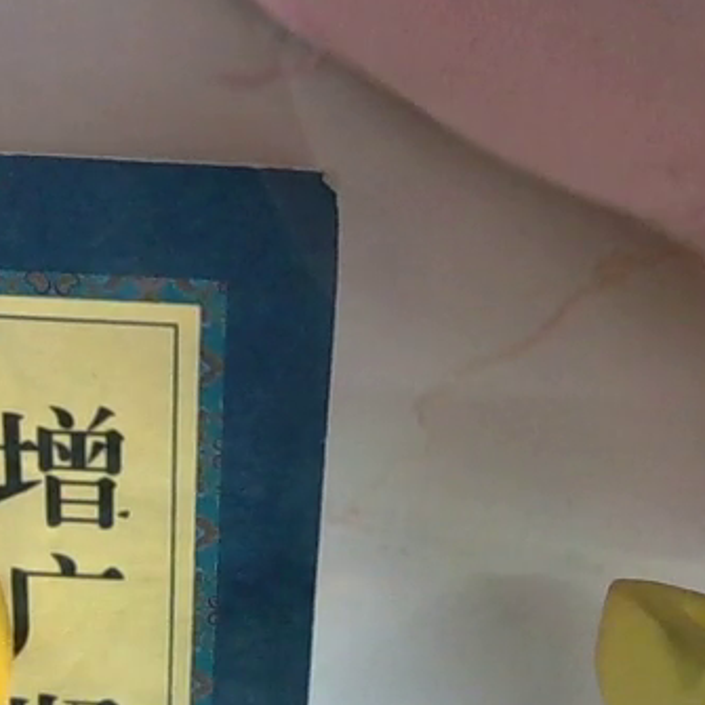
Input: Estimate depth: the bag at pixel <613, 9>. Give it in inches.
Output: ~3.3 inches.
Input: What vertical correction in the tool frame aligns the tool tip with the bag at pixel <613, 9> in inches?
Output: 2.5 inches up.
Input: Which way must you shift to be aligned with the bag at pixel <613, 9>: left or right?
Output: Right.
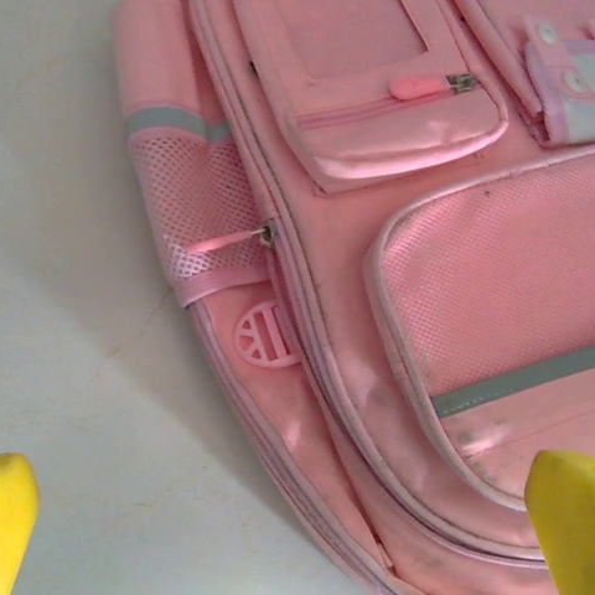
Input: Estimate depth: the round pink badge. Give it in inches.
Output: ~9.2 inches.
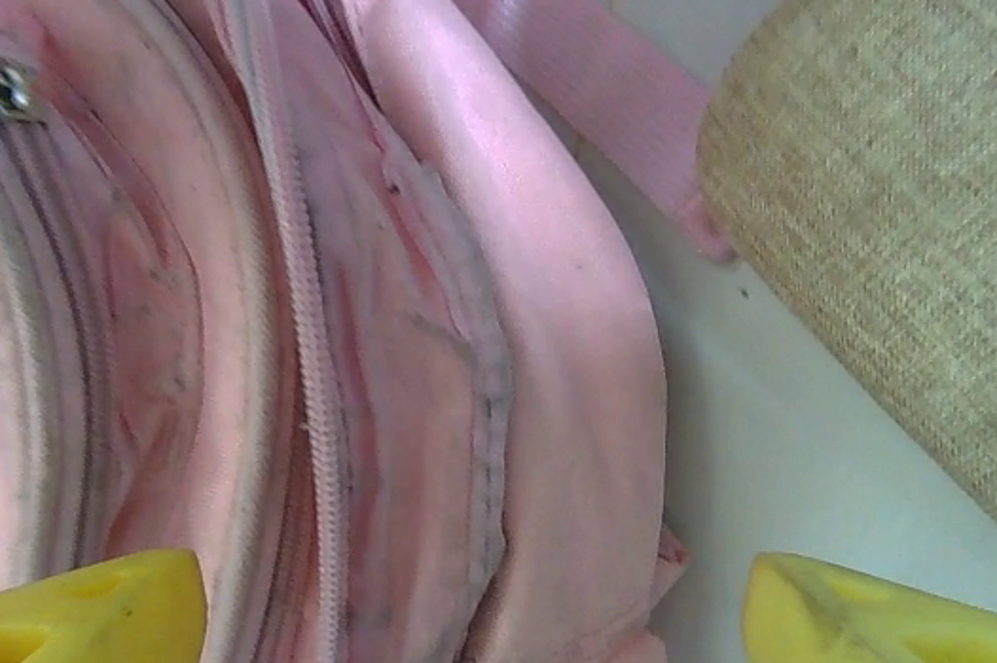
Input: Estimate depth: the woven tan case at pixel <924, 209>. Give it in inches.
Output: ~4.4 inches.
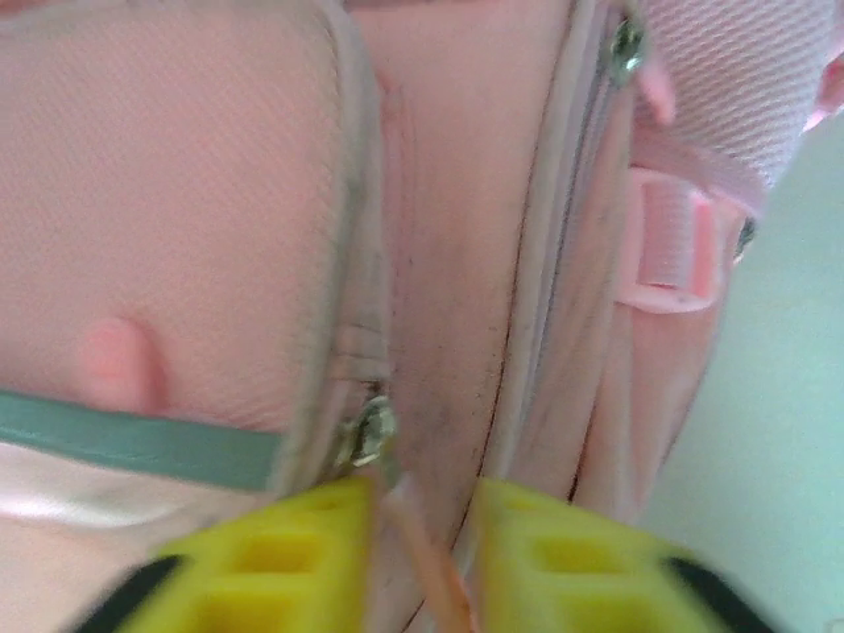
Input: Estimate depth: the metal zipper slider at pixel <371, 433>. Give it in inches.
Output: ~3.6 inches.
